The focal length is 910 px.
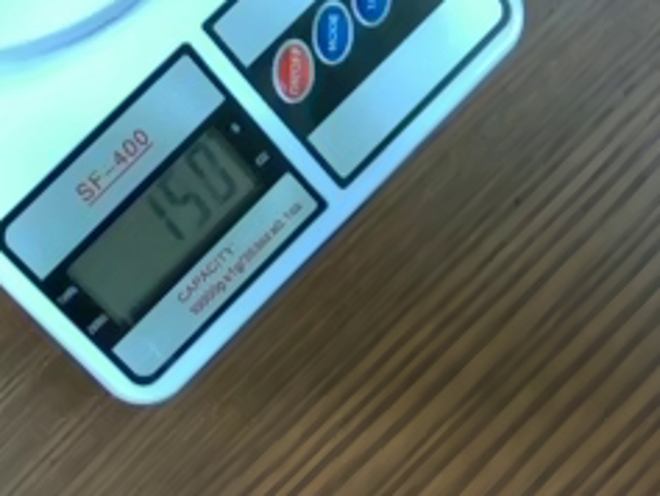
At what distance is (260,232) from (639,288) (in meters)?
0.122

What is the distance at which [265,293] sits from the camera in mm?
235

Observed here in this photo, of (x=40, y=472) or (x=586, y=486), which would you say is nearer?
(x=40, y=472)

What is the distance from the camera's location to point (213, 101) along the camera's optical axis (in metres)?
0.226

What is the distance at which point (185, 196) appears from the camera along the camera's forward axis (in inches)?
8.85

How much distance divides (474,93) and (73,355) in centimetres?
13.6

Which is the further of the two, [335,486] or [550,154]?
[550,154]

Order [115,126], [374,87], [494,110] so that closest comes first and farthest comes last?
[115,126] < [374,87] < [494,110]

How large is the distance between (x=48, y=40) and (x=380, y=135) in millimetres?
89

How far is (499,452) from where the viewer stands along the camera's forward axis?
0.273 m

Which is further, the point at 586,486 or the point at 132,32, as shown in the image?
the point at 586,486

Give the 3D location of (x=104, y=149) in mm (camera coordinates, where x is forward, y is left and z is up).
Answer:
(216, 55, 24)

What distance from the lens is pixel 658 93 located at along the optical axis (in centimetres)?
29.1

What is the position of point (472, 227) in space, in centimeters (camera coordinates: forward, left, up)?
(27.1, -3.9, 0.6)

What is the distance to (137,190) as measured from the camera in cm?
22.0

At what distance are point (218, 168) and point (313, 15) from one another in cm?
4.6

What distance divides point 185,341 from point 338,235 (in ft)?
0.184

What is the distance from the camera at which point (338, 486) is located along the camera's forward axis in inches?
10.12

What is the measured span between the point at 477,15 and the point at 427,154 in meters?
0.039

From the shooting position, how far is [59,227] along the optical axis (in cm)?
21.3

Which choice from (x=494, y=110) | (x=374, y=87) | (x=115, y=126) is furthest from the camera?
(x=494, y=110)

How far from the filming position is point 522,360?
0.275 metres

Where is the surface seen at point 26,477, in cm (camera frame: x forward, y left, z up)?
(22.9, 8.1, -6.1)
